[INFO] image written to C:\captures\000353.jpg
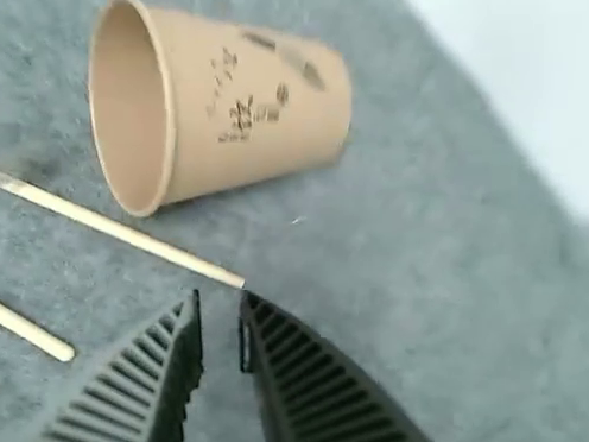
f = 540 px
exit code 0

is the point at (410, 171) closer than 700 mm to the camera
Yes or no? Yes
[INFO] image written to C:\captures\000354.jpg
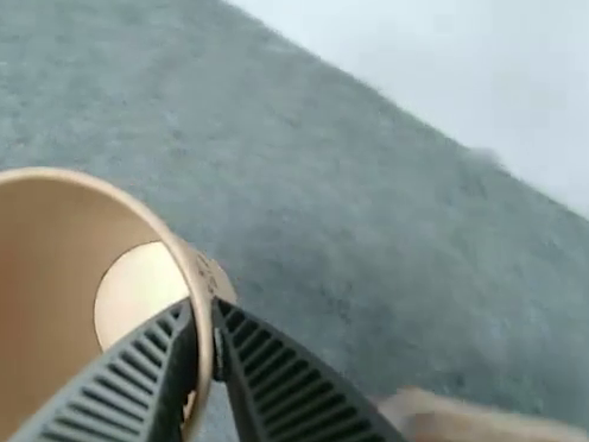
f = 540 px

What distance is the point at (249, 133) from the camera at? Approximately 389 mm
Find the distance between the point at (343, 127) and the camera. Approximately 404 mm
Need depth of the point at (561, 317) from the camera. Approximately 404 mm
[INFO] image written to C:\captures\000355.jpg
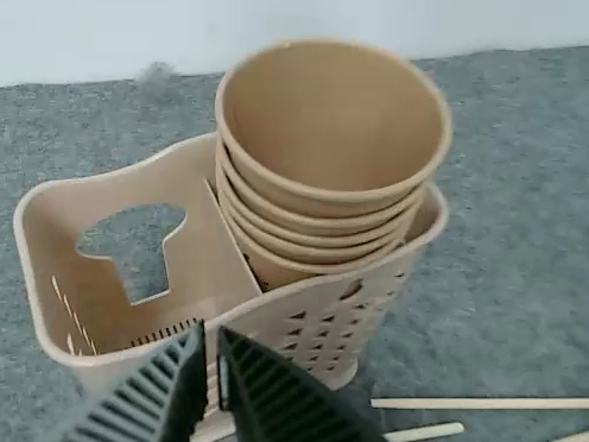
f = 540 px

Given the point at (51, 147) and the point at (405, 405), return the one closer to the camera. The point at (405, 405)
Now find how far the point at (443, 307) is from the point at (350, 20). Approximately 265 mm
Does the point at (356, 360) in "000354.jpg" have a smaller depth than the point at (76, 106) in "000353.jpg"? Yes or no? No
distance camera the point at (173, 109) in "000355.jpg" Approximately 451 mm
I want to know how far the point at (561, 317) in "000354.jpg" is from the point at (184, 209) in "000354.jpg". Approximately 279 mm
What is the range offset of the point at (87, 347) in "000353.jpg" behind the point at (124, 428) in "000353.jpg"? Approximately 121 mm
